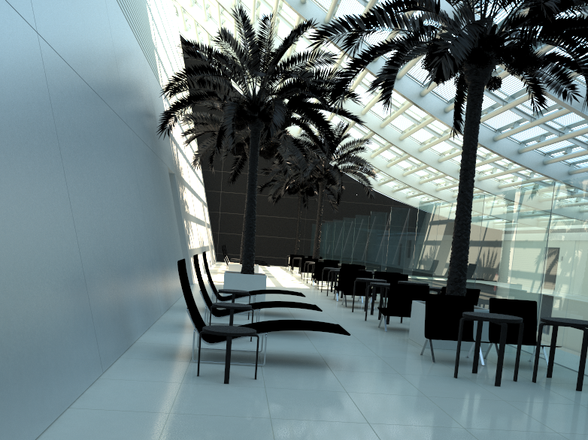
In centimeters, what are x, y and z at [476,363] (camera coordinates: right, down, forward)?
(227, 178, 799)

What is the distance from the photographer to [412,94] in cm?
2240

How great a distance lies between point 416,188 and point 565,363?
85.7ft

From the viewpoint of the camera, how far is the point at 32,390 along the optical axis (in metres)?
4.35

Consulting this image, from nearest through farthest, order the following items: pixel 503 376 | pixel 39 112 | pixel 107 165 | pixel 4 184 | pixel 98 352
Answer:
1. pixel 4 184
2. pixel 39 112
3. pixel 98 352
4. pixel 503 376
5. pixel 107 165

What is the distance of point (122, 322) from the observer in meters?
7.90

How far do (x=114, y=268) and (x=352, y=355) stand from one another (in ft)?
10.8

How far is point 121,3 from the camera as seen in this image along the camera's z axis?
13763 millimetres

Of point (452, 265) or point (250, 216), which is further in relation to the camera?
point (250, 216)

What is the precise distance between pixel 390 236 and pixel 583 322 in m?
10.9

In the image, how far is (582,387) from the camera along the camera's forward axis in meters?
7.55

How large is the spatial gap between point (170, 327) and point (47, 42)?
472 centimetres

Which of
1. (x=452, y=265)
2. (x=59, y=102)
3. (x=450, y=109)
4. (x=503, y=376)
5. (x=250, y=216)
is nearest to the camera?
(x=59, y=102)

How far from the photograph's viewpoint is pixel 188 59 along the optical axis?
4056cm

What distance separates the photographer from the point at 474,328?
9936mm

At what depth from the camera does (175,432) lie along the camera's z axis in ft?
15.2

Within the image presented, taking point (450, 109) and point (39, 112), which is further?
point (450, 109)

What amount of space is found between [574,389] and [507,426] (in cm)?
238

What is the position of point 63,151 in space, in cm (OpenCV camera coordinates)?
(-225, -65, 659)

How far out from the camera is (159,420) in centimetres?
489

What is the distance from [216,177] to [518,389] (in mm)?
34342

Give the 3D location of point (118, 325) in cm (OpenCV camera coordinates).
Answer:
(-207, 123, 760)
